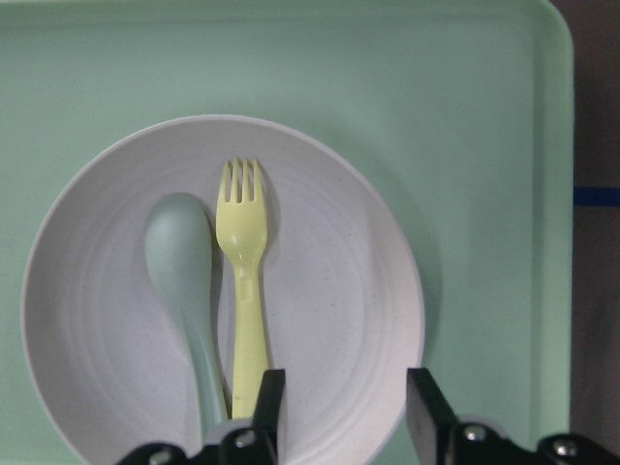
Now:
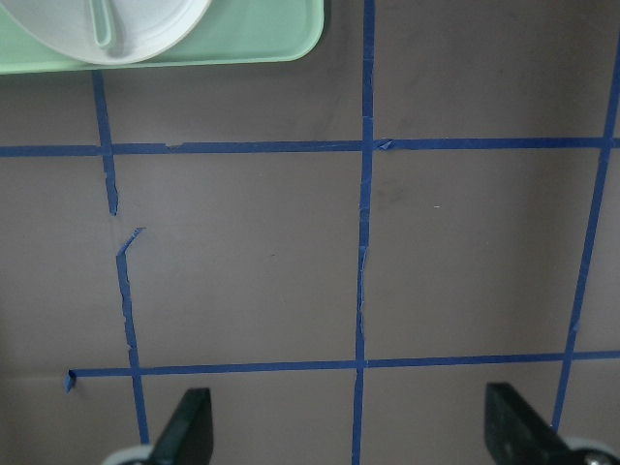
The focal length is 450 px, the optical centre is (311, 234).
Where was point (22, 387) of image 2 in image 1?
out of view
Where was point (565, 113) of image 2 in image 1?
out of view
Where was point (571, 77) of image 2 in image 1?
out of view
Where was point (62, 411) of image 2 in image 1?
out of view
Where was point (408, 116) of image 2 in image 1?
out of view
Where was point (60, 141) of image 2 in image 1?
out of view
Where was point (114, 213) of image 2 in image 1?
out of view
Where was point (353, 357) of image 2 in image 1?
out of view
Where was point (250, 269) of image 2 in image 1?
out of view
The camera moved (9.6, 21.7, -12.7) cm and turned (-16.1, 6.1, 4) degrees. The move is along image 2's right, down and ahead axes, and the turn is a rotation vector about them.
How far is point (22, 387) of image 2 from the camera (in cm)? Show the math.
Same point in image 1: out of view, so can't triangulate
Estimated depth: about 48.9 cm
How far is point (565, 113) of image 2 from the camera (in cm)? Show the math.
Same point in image 1: out of view, so can't triangulate
Estimated depth: about 43.0 cm
